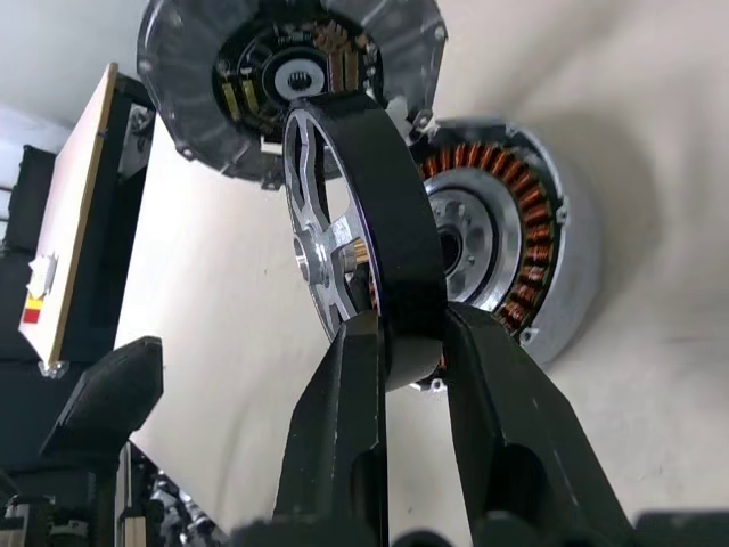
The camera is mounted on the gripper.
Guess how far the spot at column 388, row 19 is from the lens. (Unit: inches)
~4.7 in
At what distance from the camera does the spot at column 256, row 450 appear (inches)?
~11.3 in
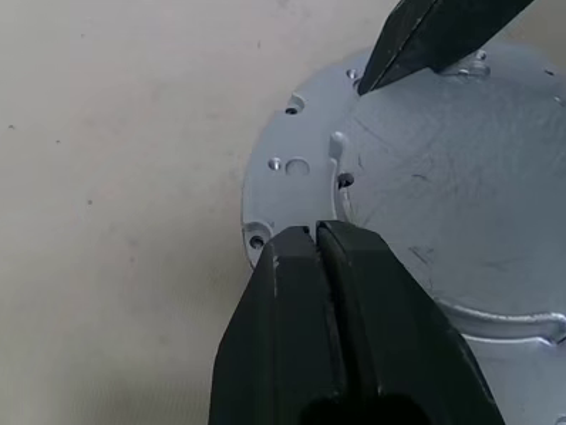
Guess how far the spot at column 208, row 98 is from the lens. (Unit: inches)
~6.5 in
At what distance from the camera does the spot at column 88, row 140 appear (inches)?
~6.2 in
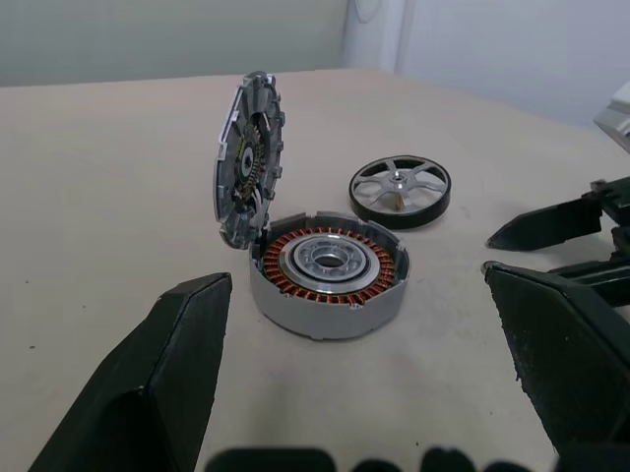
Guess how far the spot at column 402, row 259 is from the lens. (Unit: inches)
~7.8 in
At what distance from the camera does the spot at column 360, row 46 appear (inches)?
~39.4 in
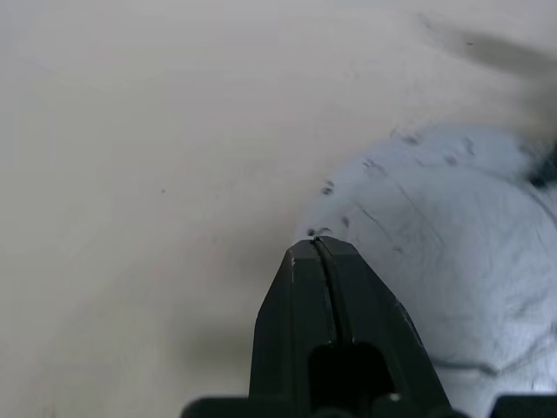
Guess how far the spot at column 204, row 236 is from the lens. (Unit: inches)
~5.4 in
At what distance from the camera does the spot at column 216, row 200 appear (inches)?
~5.8 in
